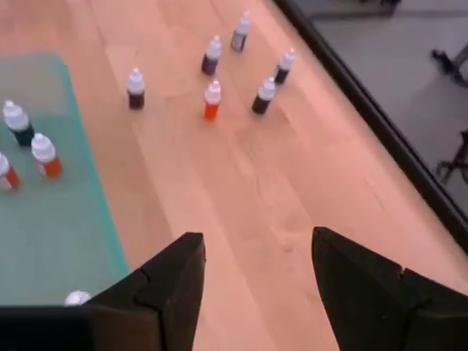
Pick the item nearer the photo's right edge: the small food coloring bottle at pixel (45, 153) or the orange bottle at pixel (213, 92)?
the orange bottle
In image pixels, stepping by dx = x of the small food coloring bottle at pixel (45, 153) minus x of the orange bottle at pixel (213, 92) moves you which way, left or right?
left
